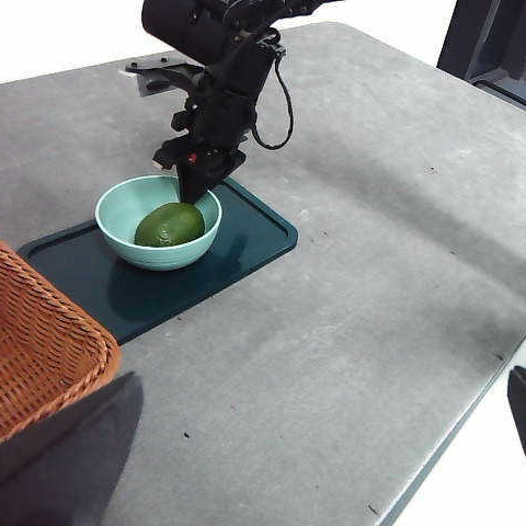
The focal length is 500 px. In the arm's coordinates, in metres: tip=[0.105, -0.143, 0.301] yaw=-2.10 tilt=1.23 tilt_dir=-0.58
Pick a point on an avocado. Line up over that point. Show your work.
Avocado: pixel (176, 224)
Spot straight below the gripper: below the image
Offset right in the image ≈ -0.128 m
Offset up in the image ≈ 0.352 m
Image right, in the arm's axes = (cos(yaw), sin(yaw)) = (cos(-2.10), sin(-2.10)) = (-0.505, -0.863)
Image up, in the arm's axes = (-sin(yaw), cos(yaw)) = (0.863, -0.505)
Move = offset right · image right + offset up · image up = -0.128 · (-0.505, -0.863) + 0.352 · (0.863, -0.505) = (0.368, -0.067) m
Target = tip + move = (0.105, -0.143) + (0.368, -0.067) = (0.473, -0.210) m
Distance to move = √(0.368² + (-0.067)²) = 0.374 m
Lined up already (within 0.02 m)? 0.374 ≥ 0.02, so no
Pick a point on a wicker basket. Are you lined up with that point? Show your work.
Wicker basket: pixel (39, 355)
Spot straight below the gripper: below the image
Offset right in the image ≈ -0.210 m
Offset up in the image ≈ 0.198 m
Image right, in the arm's axes = (cos(yaw), sin(yaw)) = (cos(-2.10), sin(-2.10)) = (-0.505, -0.863)
Image up, in the arm's axes = (-sin(yaw), cos(yaw)) = (0.863, -0.505)
Move = offset right · image right + offset up · image up = -0.210 · (-0.505, -0.863) + 0.198 · (0.863, -0.505) = (0.277, 0.081) m
Target = tip + move = (0.105, -0.143) + (0.277, 0.081) = (0.382, -0.062) m
Distance to move = √(0.277² + 0.081²) = 0.289 m
Lined up (within 0.02 m)? 0.289 ≥ 0.02, so no
